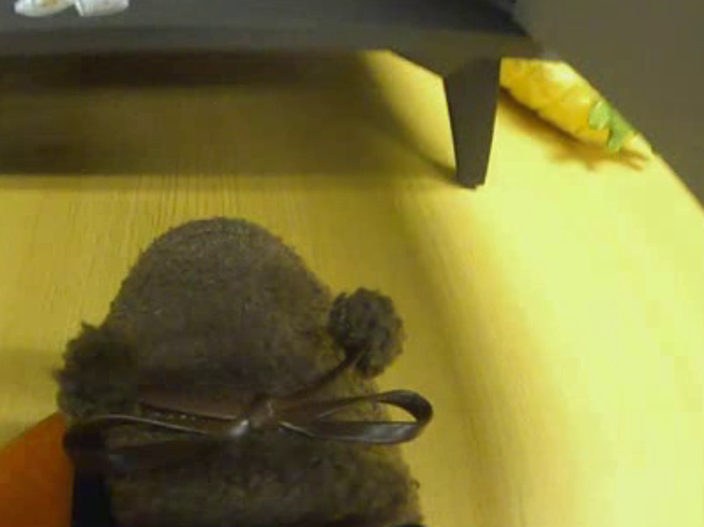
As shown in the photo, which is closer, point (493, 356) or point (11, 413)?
point (11, 413)

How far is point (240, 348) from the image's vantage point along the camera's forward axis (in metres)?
0.133

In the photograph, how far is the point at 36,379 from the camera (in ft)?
0.745

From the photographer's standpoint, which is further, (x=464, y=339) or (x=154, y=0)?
(x=464, y=339)

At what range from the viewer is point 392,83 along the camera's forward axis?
433 millimetres

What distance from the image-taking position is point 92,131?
0.343m

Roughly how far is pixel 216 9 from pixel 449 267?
19.6cm

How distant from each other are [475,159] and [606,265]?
11.7 cm

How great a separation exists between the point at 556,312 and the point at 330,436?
23.3cm

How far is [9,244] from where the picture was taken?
0.888 feet

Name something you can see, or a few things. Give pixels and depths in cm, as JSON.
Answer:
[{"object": "brown fuzzy shoe", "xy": [244, 372], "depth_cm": 12.8}]

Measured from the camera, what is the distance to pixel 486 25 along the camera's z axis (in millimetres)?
266

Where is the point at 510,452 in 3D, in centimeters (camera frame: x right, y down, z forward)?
(8.2, 10.1, 25.5)

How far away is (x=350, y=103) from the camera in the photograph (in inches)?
15.98

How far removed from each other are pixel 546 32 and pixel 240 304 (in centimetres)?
21.7

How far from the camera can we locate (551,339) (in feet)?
0.993

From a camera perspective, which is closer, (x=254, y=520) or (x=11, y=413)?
(x=254, y=520)

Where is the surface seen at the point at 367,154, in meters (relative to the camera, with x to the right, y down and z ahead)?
(0.012, -0.079, 0.371)
